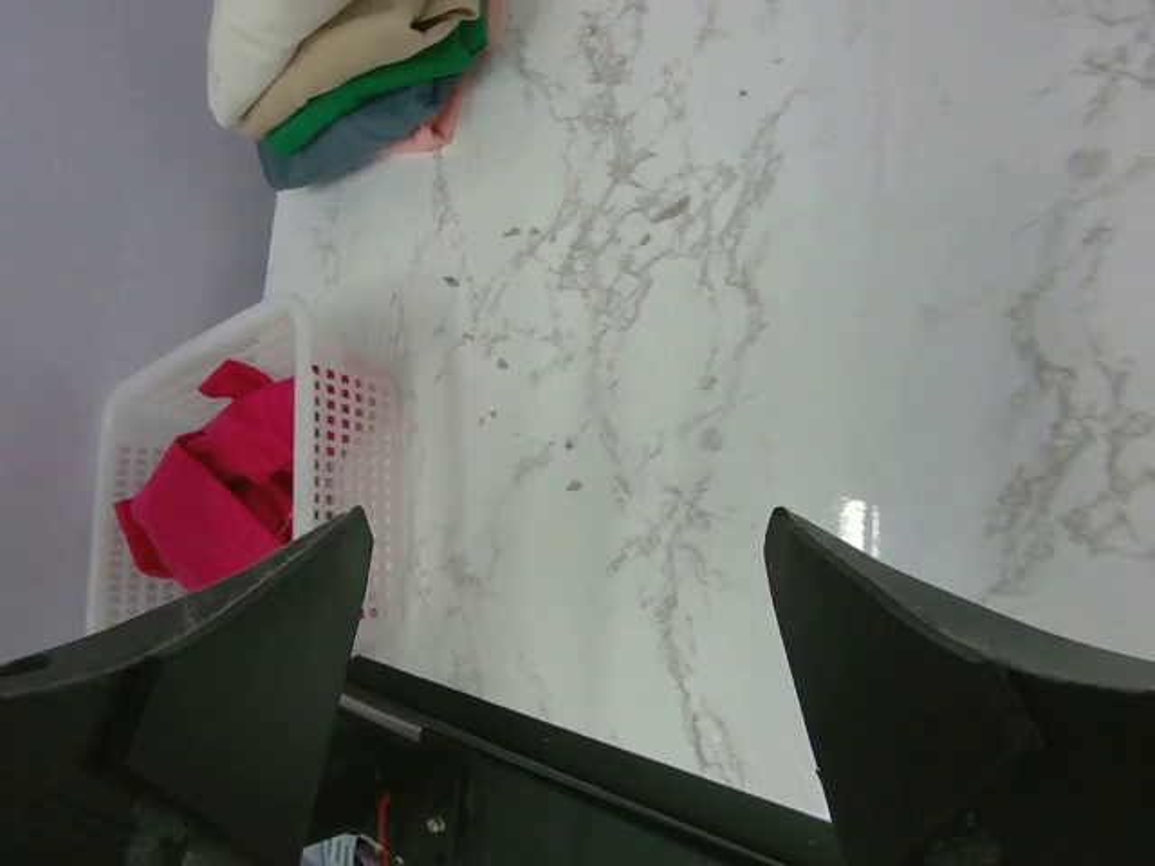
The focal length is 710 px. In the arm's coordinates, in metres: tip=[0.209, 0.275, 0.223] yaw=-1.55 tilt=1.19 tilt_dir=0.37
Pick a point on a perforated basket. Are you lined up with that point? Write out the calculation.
Perforated basket: at (347, 446)
Going straight down, the gripper lands at: (879, 552)
Gap right in the image ≈ -0.310 m
Gap up in the image ≈ 0.075 m
Image right, in the arm's axes = (cos(yaw), sin(yaw)) = (cos(-1.55), sin(-1.55)) = (0.021, -1.000)
Image up, in the arm's axes = (-sin(yaw), cos(yaw)) = (1.000, 0.021)
Move = gap right × image right + gap up × image up = -0.310 × (0.021, -1.000) + 0.075 × (1.000, 0.021) = (0.068, 0.312) m
Goal = tip + move = (0.209, 0.275) + (0.068, 0.312) = (0.277, 0.587) m
Length of the move = √(0.068² + 0.312²) = 0.319 m
Lined up (within 0.02 m)? 0.319 ≥ 0.02, so no
